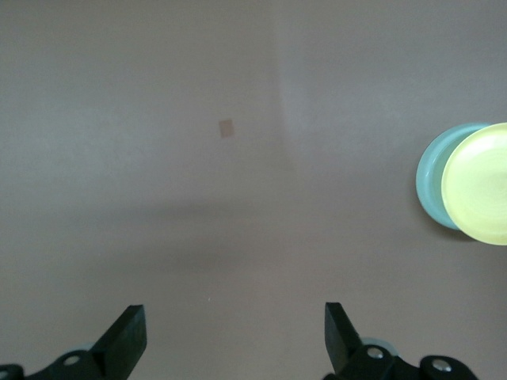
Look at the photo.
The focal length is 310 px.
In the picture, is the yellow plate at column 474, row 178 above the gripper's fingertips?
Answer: Yes.
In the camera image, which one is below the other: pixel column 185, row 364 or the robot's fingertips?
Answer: Pixel column 185, row 364.
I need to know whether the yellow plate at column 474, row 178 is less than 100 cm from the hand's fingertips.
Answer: Yes.
